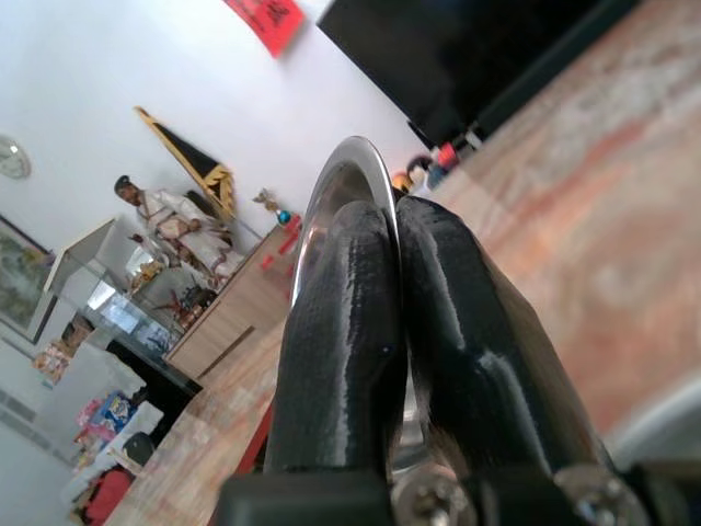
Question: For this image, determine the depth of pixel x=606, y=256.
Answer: 0.313 metres

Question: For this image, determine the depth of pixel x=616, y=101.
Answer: 0.479 metres

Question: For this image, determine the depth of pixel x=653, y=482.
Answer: 0.054 metres

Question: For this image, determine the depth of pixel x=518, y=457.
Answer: 0.062 metres

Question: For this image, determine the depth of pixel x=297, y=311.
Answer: 0.069 metres

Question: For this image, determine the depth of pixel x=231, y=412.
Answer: 0.881 metres

